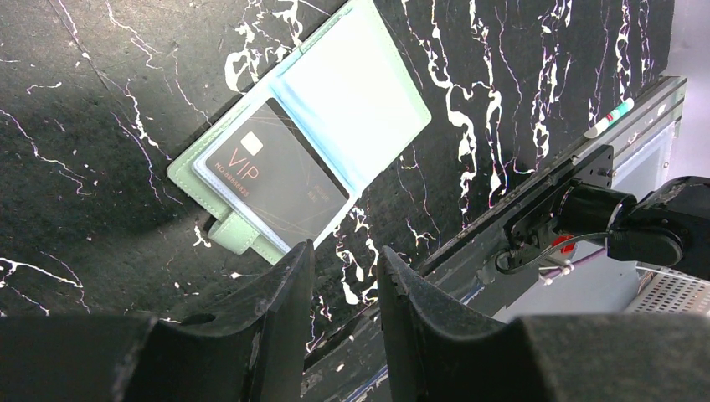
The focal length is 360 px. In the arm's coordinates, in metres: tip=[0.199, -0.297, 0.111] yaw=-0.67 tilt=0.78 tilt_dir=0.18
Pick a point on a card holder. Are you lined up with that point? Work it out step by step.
Card holder: pixel (341, 87)
Where the gripper would land if lowered vertically: (270, 198)
Gap right in the image ≈ 0.051 m
Gap up in the image ≈ 0.062 m
Image right, in the arm's axes = (cos(yaw), sin(yaw)) = (cos(-0.67), sin(-0.67)) = (0.784, -0.621)
Image up, in the arm's axes = (-sin(yaw), cos(yaw)) = (0.621, 0.784)
Move = gap right * image right + gap up * image up = 0.051 * (0.784, -0.621) + 0.062 * (0.621, 0.784) = (0.078, 0.017) m
Target = tip + move = (0.199, -0.297) + (0.078, 0.017) = (0.277, -0.280) m
Length of the move = sqrt(0.078^2 + 0.017^2) = 0.080 m
Lined up (within 0.02 m)? 0.080 >= 0.02, so no
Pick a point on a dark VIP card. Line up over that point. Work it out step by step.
Dark VIP card: pixel (267, 165)
Where the gripper would land if lowered vertically: (270, 198)
Gap right in the image ≈ 0.000 m
Gap up in the image ≈ 0.019 m
Image right, in the arm's axes = (cos(yaw), sin(yaw)) = (cos(-0.67), sin(-0.67)) = (0.784, -0.621)
Image up, in the arm's axes = (-sin(yaw), cos(yaw)) = (0.621, 0.784)
Move = gap right * image right + gap up * image up = 0.000 * (0.784, -0.621) + 0.019 * (0.621, 0.784) = (0.012, 0.015) m
Target = tip + move = (0.199, -0.297) + (0.012, 0.015) = (0.211, -0.282) m
Length of the move = sqrt(0.012^2 + 0.015^2) = 0.019 m
Lined up before moving (within 0.02 m)? 0.019 < 0.02, so yes
